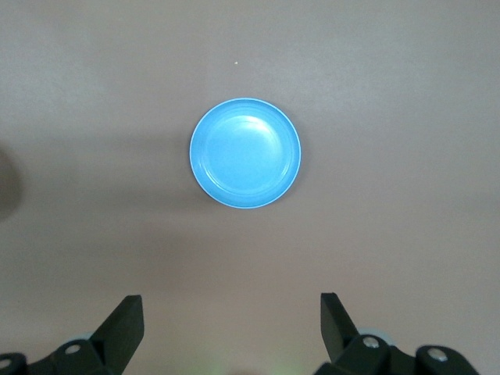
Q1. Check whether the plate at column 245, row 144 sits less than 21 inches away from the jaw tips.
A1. Yes

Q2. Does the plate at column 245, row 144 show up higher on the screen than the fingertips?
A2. Yes

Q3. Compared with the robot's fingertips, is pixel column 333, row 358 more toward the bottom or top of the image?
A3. Bottom

